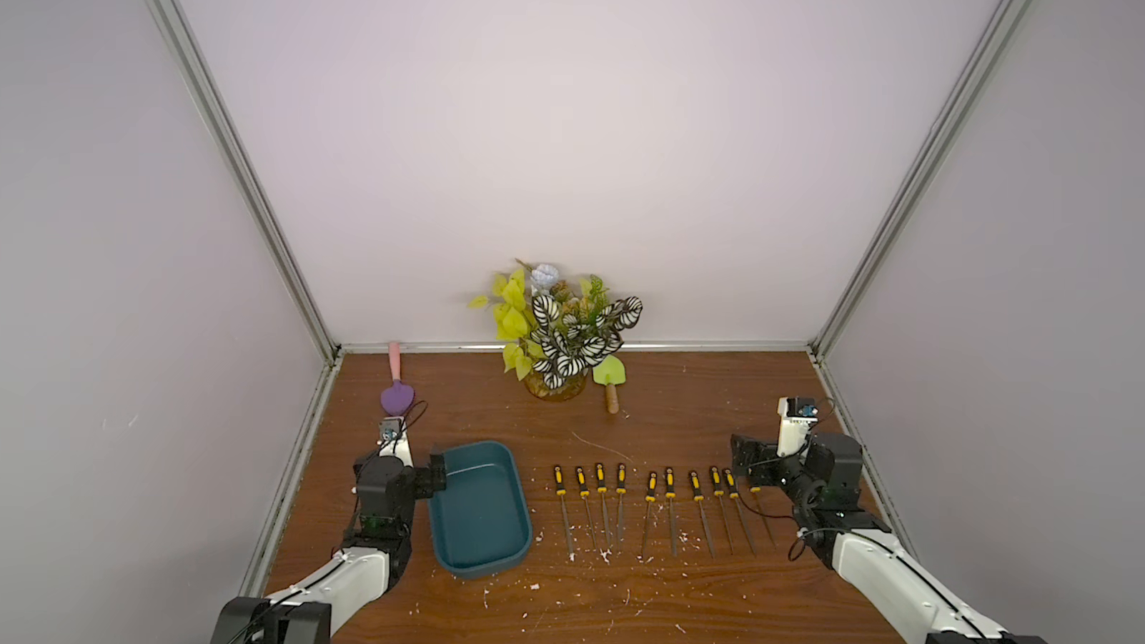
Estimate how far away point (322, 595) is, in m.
0.499
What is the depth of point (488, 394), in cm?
115.3
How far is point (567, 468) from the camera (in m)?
1.020
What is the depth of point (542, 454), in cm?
105.6
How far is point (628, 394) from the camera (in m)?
1.147
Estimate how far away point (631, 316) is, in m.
0.977
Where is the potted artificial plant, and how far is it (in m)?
(552, 332), 0.901 m
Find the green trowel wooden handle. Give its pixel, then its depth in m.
(612, 373), 1.193 m
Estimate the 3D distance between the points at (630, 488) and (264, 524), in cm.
71.7
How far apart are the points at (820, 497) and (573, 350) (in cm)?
44.1
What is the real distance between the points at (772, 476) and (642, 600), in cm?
29.5
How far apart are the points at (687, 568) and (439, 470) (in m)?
0.458
